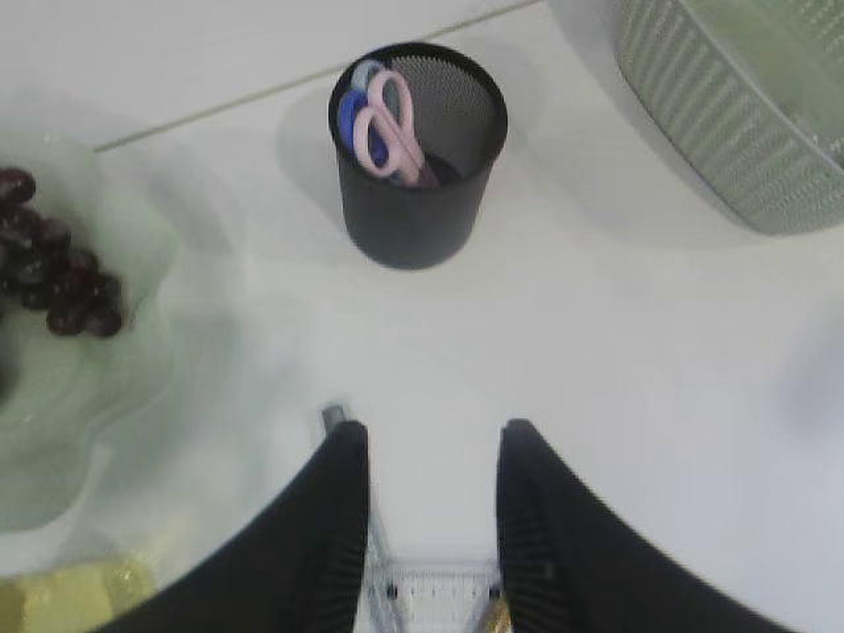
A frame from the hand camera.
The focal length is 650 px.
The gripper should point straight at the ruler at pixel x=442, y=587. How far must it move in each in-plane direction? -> Shift it 0.6 cm to the right and 18.3 cm down.
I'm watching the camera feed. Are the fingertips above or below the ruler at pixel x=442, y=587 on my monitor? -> The fingertips appear above the ruler at pixel x=442, y=587 in the camera image.
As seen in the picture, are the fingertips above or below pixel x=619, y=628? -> The fingertips appear above pixel x=619, y=628 in the picture.
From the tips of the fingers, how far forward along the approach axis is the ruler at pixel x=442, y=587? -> Something like 15.3 cm.
